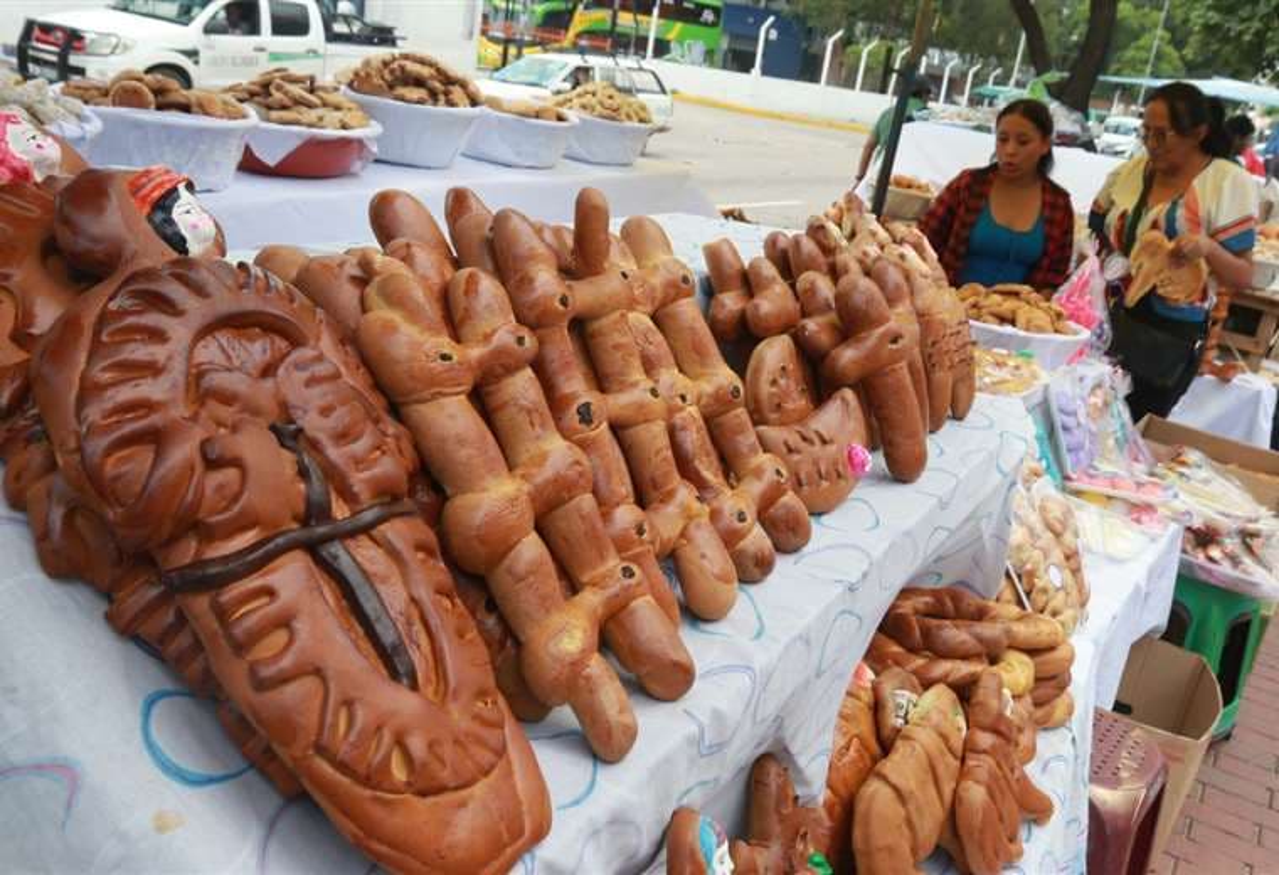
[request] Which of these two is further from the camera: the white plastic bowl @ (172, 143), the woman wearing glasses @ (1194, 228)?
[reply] The woman wearing glasses
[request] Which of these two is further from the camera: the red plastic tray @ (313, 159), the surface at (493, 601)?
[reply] The red plastic tray @ (313, 159)
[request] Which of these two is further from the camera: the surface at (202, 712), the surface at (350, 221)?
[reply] The surface at (350, 221)
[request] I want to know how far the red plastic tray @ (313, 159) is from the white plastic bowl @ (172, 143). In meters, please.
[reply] Approximately 0.47 metres
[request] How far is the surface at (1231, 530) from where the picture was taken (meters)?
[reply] Approximately 3.65 metres
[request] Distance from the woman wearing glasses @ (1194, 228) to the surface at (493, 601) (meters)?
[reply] Approximately 2.95 metres
